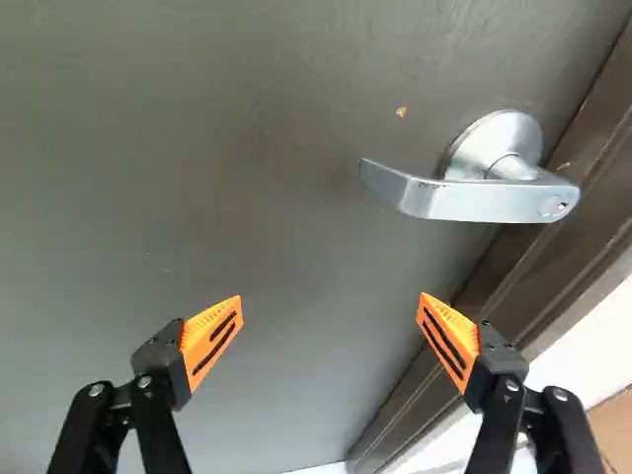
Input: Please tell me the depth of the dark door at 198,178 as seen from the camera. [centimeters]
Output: 17.0 centimeters
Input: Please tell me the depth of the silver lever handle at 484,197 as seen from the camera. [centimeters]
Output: 13.9 centimeters
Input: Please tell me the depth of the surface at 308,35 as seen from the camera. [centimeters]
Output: 13.4 centimeters
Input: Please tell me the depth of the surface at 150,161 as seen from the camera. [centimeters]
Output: 15.8 centimeters
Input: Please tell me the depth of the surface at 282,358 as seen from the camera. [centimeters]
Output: 32.9 centimeters
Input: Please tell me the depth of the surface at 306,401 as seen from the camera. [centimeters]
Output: 42.9 centimeters
